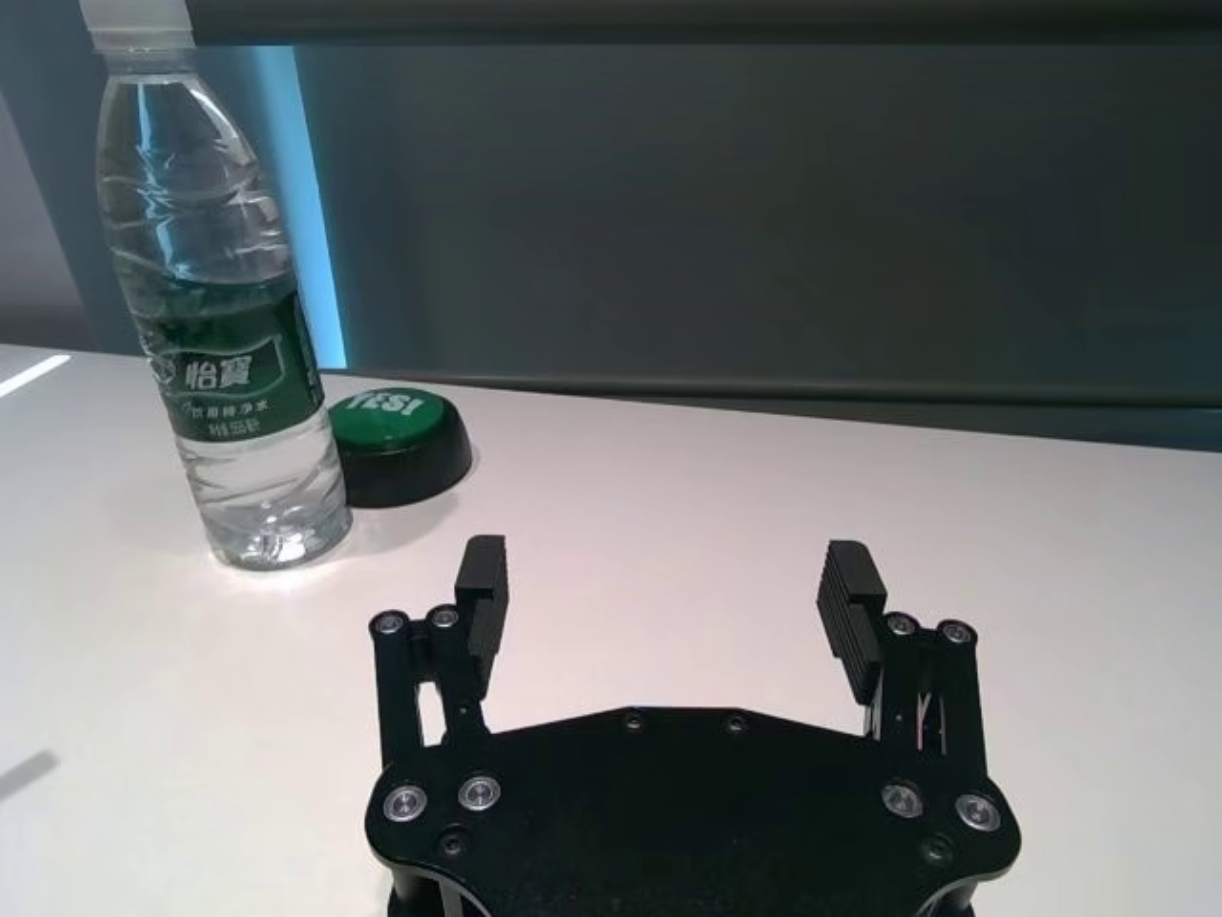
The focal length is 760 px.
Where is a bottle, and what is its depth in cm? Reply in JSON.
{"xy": [197, 243], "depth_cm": 27.1}
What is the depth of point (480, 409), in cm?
48.6
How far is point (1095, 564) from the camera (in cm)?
34.5
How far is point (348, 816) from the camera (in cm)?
23.6
